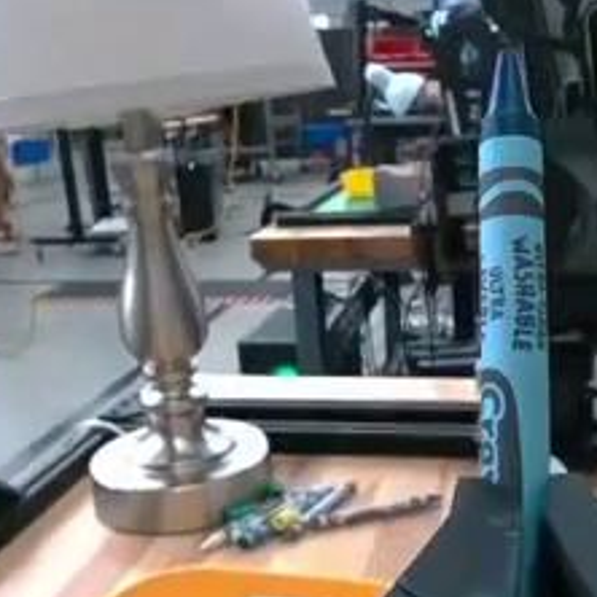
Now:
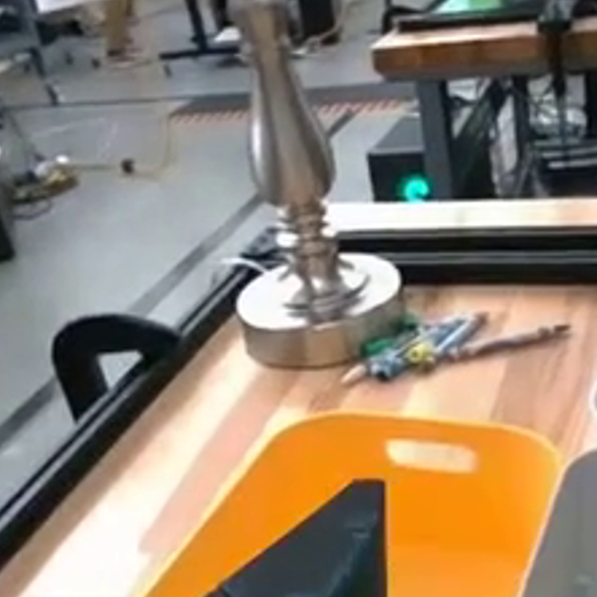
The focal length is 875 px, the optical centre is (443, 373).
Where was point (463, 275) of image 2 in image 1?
[333, 446]
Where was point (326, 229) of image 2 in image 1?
[193, 390]
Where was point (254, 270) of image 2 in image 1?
[111, 432]
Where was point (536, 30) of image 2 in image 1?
[410, 232]
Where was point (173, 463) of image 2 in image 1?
out of view
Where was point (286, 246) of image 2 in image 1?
[149, 405]
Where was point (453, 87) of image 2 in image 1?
[327, 283]
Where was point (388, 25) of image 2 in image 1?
[267, 220]
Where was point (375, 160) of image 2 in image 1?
[246, 348]
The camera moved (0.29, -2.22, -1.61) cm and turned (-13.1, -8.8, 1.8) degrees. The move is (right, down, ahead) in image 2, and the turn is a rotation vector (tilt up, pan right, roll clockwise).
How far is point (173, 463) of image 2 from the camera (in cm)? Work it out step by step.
Match in image 1: out of view, so can't triangulate
Depth ≈ 54.8 cm
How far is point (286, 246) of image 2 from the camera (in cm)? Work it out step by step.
Match in image 1: (149, 405)
Lens distortion: small
Corrected for the turn = (149, 405) rotated by (13.1, 8.8, -1.8) degrees = (287, 212)
Disparity in y = 212 − 246 = -34 px
Pixels from centre = 212 − 373 = -161 px
Depth = (focal length × move down − pixels from centre × move ahead) ÷ disparity = (875 × (-2.22) − (-161) × (-1.61)) ÷ (-34) = (-1942.5 − 259.21) ÷ (-34) = -2201.71 ÷ (-34) = 64.8 cm
